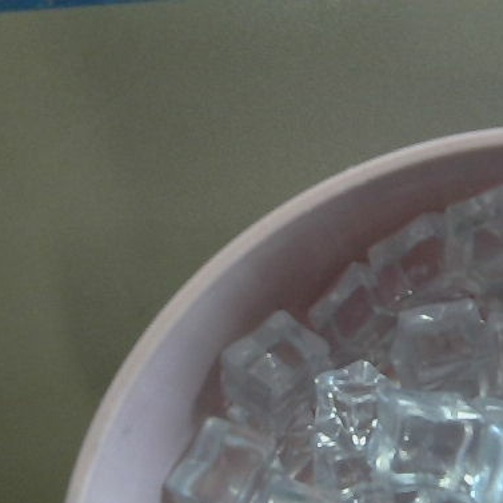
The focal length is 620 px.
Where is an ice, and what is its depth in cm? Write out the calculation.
Position in the image: (442, 340)
Endpoints: (395, 337), (491, 351)
Size in the image = sqrt((491 - 395)^2 + (351 - 337)^2) = 97 px
Actual size: about 2.6 cm
Depth = focal length * actual size / size in the image = 620 * 2.6 / 97 = 16.6 cm
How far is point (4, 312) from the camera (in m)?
0.21
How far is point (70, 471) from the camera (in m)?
0.22
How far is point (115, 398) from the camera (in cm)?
12.1
